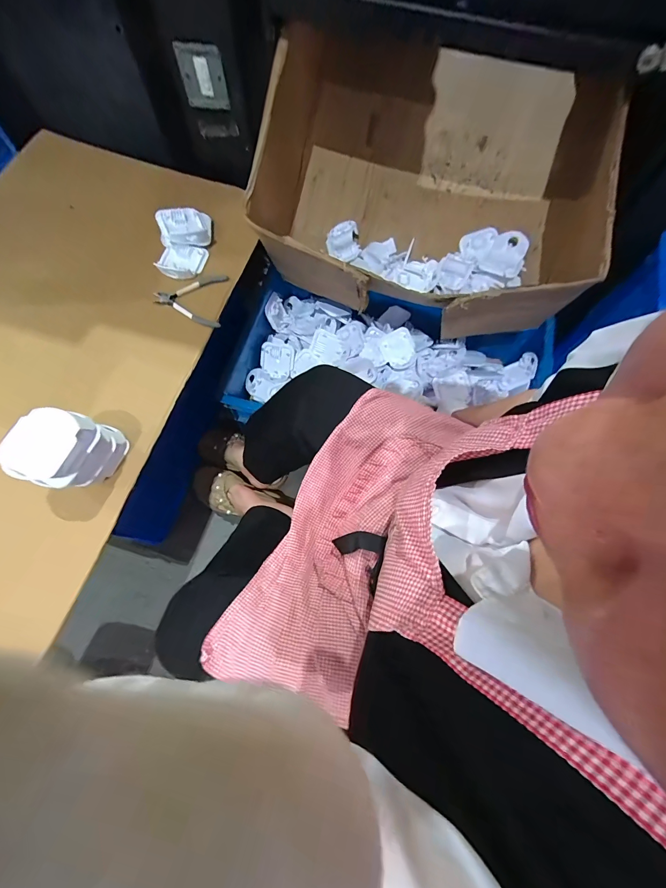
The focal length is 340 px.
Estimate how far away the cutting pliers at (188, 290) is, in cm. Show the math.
Opposite edges: (154, 303), (229, 279)
Real span across the line of sight ≈ 15.7 cm
Span in the image = sqrt((229 - 154)^2 + (303 - 279)^2) = 79 px
Distance from the camera = focal length * real span / span in the image = 340 * 15.7 / 79 = 67.6 cm
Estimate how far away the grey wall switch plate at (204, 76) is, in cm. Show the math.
Opposite edges: (194, 42), (208, 110)
Real span across the line of sight ≈ 12.8 cm
Span in the image = sqrt((208 - 194)^2 + (110 - 42)^2) = 69 px
Distance from the camera = focal length * real span / span in the image = 340 * 12.8 / 69 = 63.1 cm
